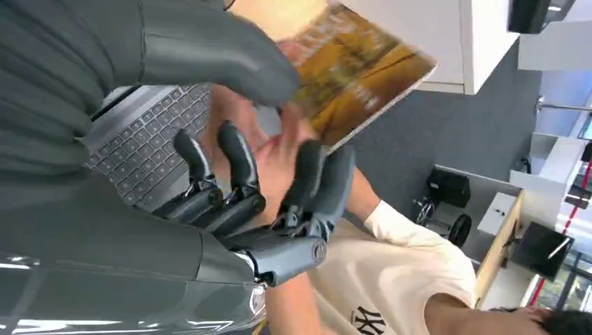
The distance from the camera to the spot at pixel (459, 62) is 47.8 centimeters.
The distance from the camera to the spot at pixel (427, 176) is 300.1 centimeters.
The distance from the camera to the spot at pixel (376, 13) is 52.4 centimeters.
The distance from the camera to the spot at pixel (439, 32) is 46.7 centimeters.
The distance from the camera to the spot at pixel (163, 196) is 46.9 centimeters.
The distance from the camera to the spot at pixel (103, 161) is 39.3 centimeters.
